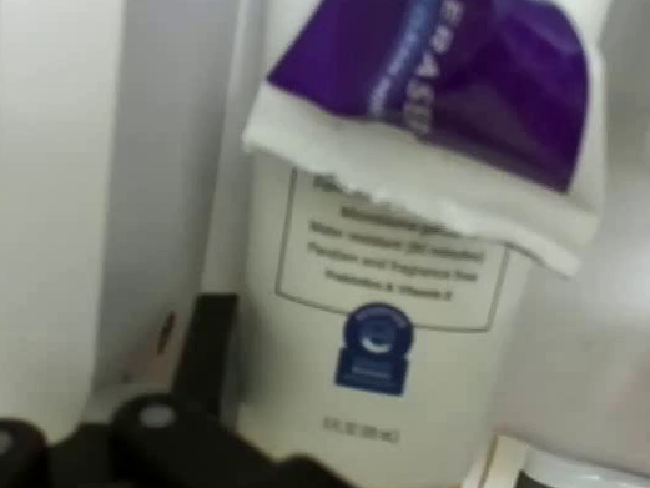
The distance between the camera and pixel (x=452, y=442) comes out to 0.161 metres.
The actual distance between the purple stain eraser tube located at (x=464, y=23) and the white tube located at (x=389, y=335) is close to 0.054 metres.
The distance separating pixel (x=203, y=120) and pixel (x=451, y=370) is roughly 0.059 metres.
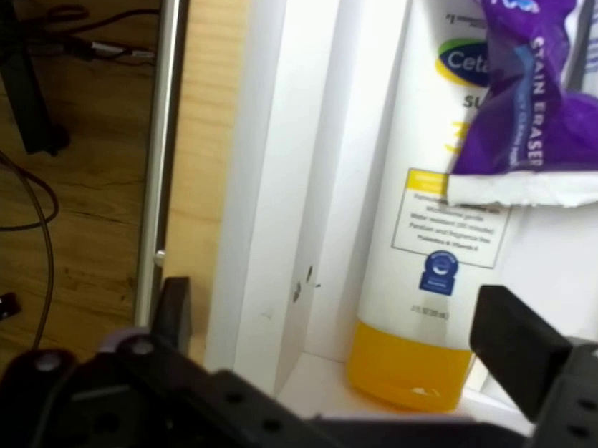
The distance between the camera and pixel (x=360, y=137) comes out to 0.216 metres.
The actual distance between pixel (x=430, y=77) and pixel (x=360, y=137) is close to 0.035 metres.
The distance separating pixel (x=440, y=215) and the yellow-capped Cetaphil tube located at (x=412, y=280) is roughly 0.026 metres.
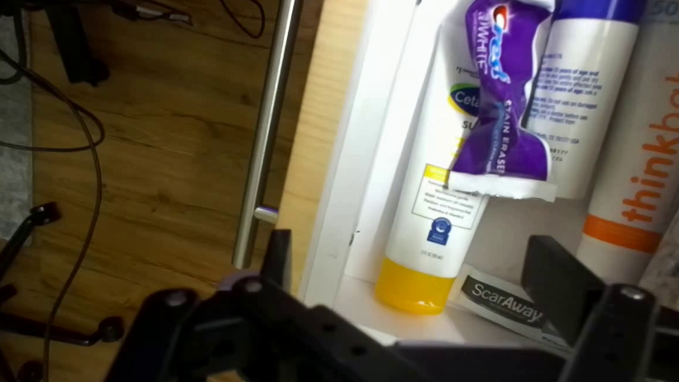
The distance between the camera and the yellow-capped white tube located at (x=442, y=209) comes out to 0.239 metres.
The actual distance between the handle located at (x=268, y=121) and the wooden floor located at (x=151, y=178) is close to 0.991 metres.
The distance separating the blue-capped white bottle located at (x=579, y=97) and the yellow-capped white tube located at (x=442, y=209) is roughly 0.084 metres.
